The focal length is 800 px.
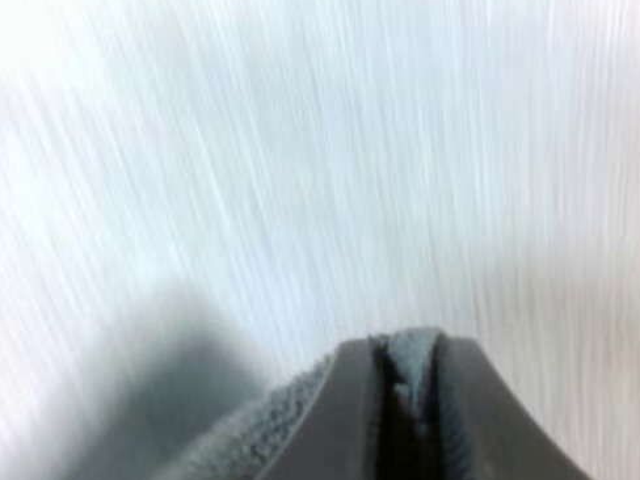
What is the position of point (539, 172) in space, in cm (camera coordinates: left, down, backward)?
(-7.3, -2.3, -26.2)

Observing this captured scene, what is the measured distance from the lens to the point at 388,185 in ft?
0.905

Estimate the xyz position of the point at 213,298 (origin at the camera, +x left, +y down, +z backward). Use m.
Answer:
(0.038, 0.021, -0.286)

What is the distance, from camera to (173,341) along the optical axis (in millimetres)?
287

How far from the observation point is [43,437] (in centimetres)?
29.1

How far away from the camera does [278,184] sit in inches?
11.31

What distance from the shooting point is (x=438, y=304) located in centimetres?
26.4

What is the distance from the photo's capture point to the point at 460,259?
265 millimetres

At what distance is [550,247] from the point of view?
25.7 centimetres

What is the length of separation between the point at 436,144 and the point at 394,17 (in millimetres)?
50

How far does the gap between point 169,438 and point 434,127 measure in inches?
5.50

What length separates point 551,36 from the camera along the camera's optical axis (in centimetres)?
26.8

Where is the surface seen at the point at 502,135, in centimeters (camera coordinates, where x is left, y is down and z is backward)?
(-6.2, -3.5, -26.8)

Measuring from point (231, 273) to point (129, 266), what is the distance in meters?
0.040

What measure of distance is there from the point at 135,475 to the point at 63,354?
0.174 ft

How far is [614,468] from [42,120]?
0.789 ft

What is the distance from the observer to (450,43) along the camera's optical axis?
278 mm

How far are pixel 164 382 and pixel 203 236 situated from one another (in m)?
0.053
